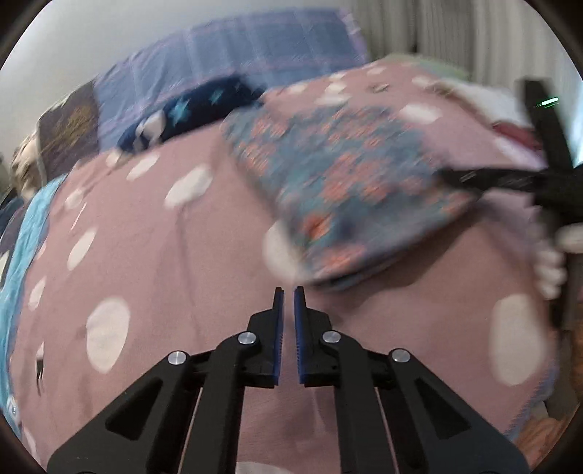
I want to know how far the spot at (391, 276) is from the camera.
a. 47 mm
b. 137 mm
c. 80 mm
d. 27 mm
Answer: b.
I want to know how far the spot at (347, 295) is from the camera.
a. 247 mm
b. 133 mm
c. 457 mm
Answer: b.
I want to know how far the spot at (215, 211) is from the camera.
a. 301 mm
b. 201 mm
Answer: b.
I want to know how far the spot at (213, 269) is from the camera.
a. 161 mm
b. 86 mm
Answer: a.
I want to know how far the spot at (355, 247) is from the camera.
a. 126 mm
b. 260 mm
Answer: a.
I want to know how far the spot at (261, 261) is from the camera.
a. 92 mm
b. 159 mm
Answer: b.
